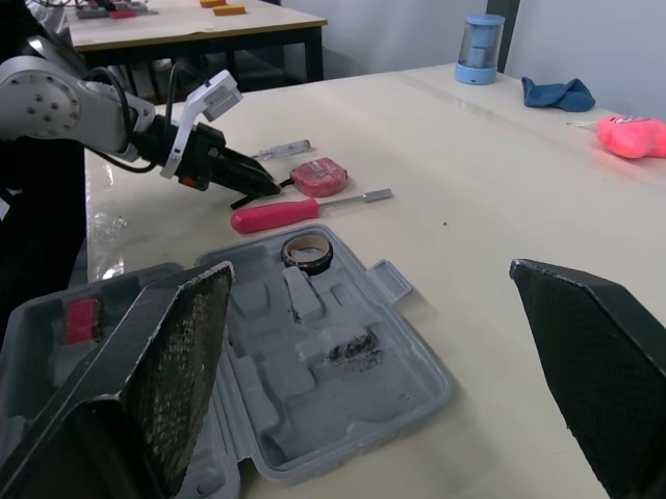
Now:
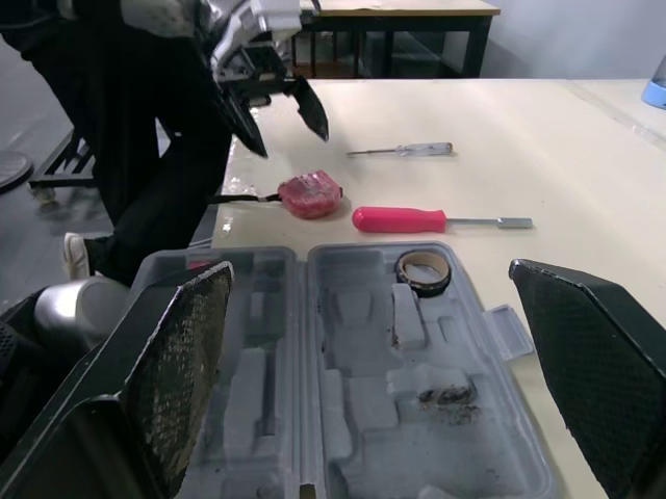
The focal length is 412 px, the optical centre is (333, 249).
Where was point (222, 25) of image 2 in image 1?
moved
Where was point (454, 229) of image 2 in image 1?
[327, 212]
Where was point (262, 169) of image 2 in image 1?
[126, 199]
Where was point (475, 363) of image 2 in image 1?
[369, 314]
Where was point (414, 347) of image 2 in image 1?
[315, 317]
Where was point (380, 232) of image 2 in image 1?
[260, 230]
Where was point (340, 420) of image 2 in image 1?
[262, 397]
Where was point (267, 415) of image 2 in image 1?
hidden
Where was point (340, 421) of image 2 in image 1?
[262, 398]
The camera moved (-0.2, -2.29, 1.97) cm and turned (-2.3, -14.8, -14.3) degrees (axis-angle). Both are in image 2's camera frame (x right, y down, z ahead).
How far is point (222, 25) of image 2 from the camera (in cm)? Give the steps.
In image 1: it moved, so can't triangulate
Depth by eye ≈ 34.5 cm
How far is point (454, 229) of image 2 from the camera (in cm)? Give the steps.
In image 1: (327, 212)
Lens distortion: small
Corrected for the turn = (327, 212) rotated by (2.3, 14.8, 14.3) degrees = (447, 207)
Parallax in y = 207 − 229 = -22 px
Pixels from centre = 207 − 249 = -42 px
Depth = (focal length × move down − pixels from centre × move ahead) / parallax = (412 × (-2.29) − (-42) × 1.97) / (-22) = (-943.48 − (-82.74)) / (-22) = -860.74 / (-22) = 39.1 cm
